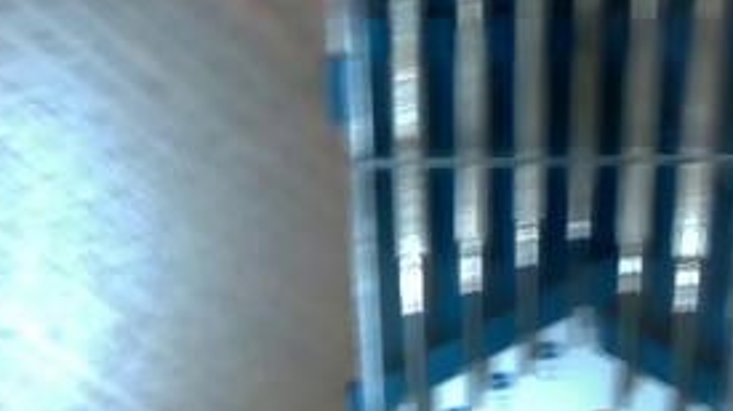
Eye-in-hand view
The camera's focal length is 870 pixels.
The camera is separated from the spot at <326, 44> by 16cm.
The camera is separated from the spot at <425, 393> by 18cm.
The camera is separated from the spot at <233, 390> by 18cm.
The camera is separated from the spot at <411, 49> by 16cm.
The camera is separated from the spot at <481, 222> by 16cm.
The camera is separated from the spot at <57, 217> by 17cm.
